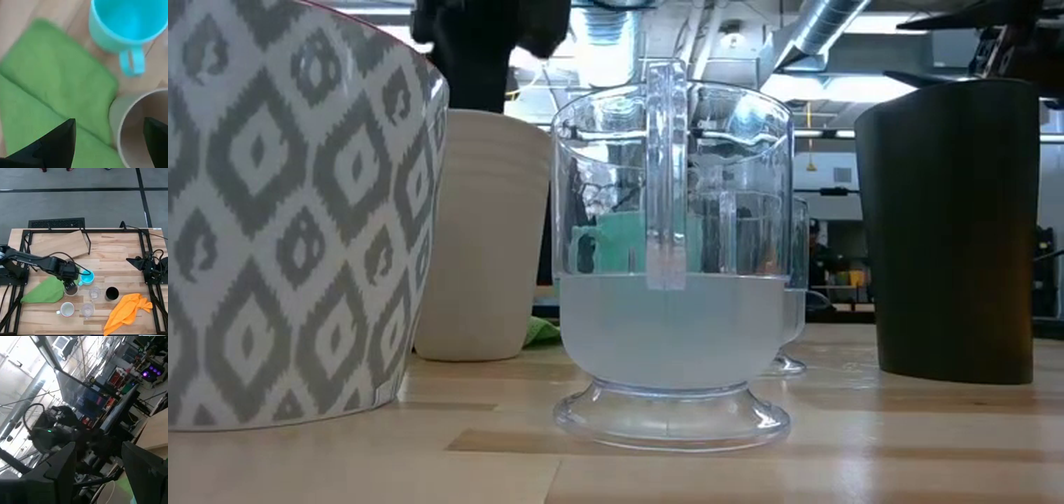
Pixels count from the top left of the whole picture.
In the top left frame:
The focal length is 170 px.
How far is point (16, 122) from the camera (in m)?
0.24
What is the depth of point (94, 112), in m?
0.25
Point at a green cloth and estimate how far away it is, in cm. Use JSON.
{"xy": [50, 99], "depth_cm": 24.7}
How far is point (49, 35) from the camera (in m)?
0.24
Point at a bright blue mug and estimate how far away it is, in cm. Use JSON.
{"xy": [128, 21], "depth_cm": 24.5}
